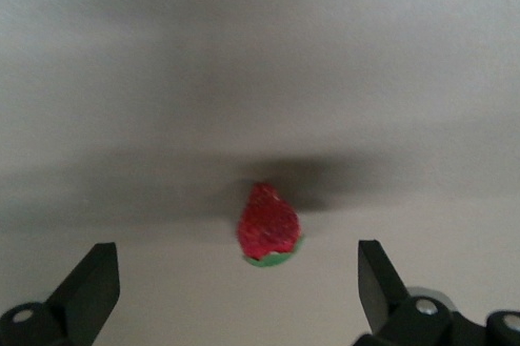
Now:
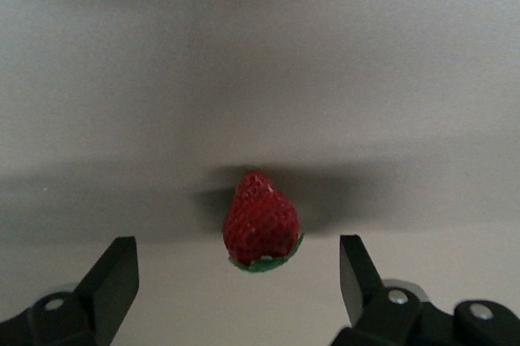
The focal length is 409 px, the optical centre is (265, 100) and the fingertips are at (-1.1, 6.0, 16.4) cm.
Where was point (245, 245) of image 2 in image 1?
[255, 243]
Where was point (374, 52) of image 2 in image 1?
[369, 54]
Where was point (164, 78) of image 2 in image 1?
[170, 86]
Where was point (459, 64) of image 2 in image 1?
[451, 62]
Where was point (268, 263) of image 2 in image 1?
[276, 258]
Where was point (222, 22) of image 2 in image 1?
[225, 35]
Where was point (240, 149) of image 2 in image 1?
[246, 144]
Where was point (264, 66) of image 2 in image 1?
[265, 71]
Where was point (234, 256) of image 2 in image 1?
[246, 252]
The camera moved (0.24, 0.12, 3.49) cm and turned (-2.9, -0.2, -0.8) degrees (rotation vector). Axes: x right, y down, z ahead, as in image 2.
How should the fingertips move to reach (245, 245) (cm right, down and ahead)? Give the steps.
In image 1: (255, 243)
Lens distortion: small
With the camera's turn undone = (255, 243) rotated by (2.9, 0.2, 0.8) degrees = (255, 220)
Disparity in y = 220 − 245 = -25 px
Pixels from centre = 220 − 100 = 120 px
Depth = (focal length × move down − pixels from centre × move ahead) / disparity = (409 × 0.12 − 120 × 3.49) / (-25) = (49.08 − 418.8) / (-25) = -369.72 / (-25) = 14.8 cm
Right of the camera = (x − centre x) × depth / focal length = (245 − 265) × 14.8 / 409 = -0.7 cm
Down from the camera = (y − centre y) × depth / focal length = (245 − 100) × 14.8 / 409 = 5.2 cm
From the fingertips = (right, down, depth) − fingertips = (-0.7, 5.2, 14.8) − (-1.1, 6.0, 16.4) = (0.4, -0.8, -1.6) cm
Would the fingertips close on that exact spot? yes
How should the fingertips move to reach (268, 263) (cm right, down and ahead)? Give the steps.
In image 1: (276, 258)
Lens distortion: small
With the camera's turn undone = (276, 258) rotated by (2.9, 0.2, 0.8) degrees = (275, 235)
Disparity in y = 235 − 263 = -28 px
Pixels from centre = 235 − 100 = 135 px
Depth = (focal length × move down − pixels from centre × move ahead) / disparity = (409 × 0.12 − 135 × 3.49) / (-28) = (49.08 − 471.15) / (-28) = -422.07 / (-28) = 15.1 cm
Right of the camera = (x − centre x) × depth / focal length = (268 − 265) × 15.1 / 409 = 0.1 cm
Down from the camera = (y − centre y) × depth / focal length = (263 − 100) × 15.1 / 409 = 6.0 cm
From the fingertips = (right, down, depth) − fingertips = (0.1, 6.0, 15.1) − (-1.1, 6.0, 16.4) = (1.2, 0.0, -1.3) cm
Would the fingertips close on that exact spot? yes
